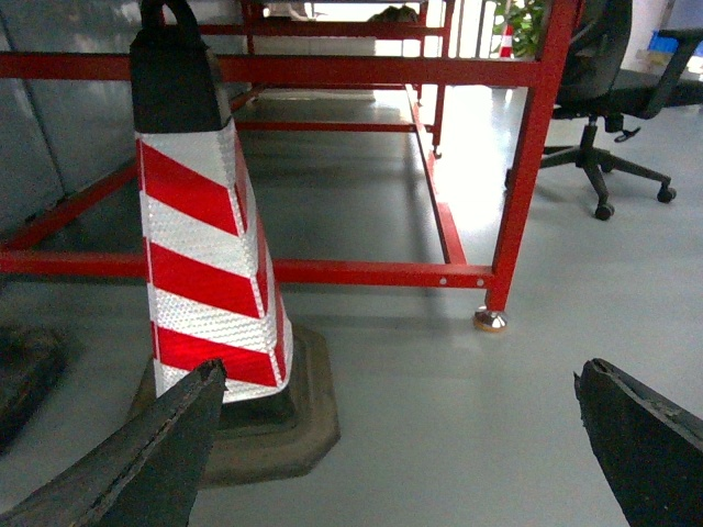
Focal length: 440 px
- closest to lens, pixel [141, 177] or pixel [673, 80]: Pixel [141, 177]
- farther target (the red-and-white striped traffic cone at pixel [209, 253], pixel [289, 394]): Pixel [289, 394]
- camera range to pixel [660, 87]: 1392 mm
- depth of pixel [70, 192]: 1490 mm
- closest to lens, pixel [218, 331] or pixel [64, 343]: Pixel [218, 331]
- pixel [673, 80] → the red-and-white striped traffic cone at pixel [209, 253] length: 1531 mm
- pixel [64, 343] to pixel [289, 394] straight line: 600 mm
